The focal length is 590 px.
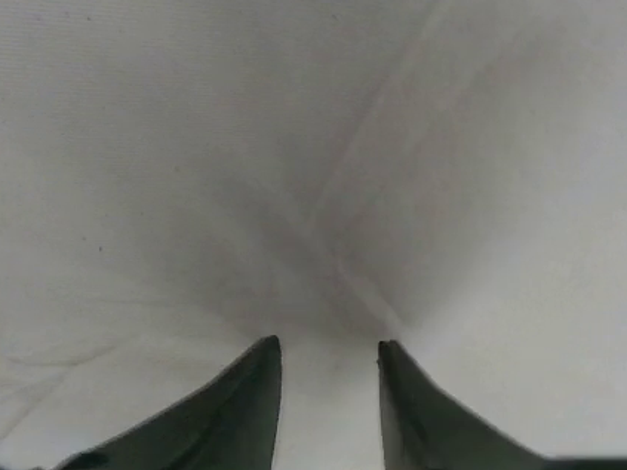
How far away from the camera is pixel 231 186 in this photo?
0.473 feet

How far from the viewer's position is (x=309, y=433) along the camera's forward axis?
208mm

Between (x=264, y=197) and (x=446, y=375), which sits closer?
(x=264, y=197)

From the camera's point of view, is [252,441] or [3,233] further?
[3,233]

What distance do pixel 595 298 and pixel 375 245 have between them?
0.075 metres

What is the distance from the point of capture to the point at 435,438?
8.0 centimetres

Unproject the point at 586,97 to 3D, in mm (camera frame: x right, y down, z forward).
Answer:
(64, -32, 135)

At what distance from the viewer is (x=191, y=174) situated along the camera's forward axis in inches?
5.58

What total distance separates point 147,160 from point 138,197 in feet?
0.035

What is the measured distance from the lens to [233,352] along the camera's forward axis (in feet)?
0.589

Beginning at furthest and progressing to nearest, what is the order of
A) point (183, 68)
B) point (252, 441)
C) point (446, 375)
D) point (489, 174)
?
point (446, 375) → point (489, 174) → point (183, 68) → point (252, 441)

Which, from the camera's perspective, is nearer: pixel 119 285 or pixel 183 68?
pixel 183 68

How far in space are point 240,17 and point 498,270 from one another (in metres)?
0.098

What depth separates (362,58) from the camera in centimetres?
12.7

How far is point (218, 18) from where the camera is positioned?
121mm

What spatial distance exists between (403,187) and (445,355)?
6.8cm

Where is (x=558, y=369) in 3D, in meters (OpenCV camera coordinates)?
(0.086, 0.047, 0.196)

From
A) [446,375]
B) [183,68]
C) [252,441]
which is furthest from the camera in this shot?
[446,375]

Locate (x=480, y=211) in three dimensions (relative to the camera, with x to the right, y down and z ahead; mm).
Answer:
(45, -6, 154)

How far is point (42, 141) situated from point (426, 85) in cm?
8.6

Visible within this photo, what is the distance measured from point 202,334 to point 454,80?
0.100 metres

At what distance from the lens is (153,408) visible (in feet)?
0.630

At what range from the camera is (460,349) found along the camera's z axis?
186 millimetres
